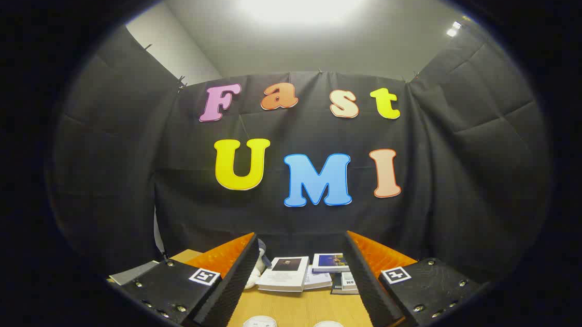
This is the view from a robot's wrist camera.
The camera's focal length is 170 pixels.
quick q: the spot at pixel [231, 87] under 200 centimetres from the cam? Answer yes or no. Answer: yes
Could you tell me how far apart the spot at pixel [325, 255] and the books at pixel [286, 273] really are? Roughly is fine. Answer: about 22 centimetres
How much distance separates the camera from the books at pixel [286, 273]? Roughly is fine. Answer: about 52 centimetres
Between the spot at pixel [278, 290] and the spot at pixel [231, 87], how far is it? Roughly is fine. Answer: about 138 centimetres
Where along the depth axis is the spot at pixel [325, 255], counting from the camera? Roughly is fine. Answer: about 66 centimetres
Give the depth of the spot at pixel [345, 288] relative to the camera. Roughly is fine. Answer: about 39 centimetres
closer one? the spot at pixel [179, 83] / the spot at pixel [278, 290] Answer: the spot at pixel [278, 290]
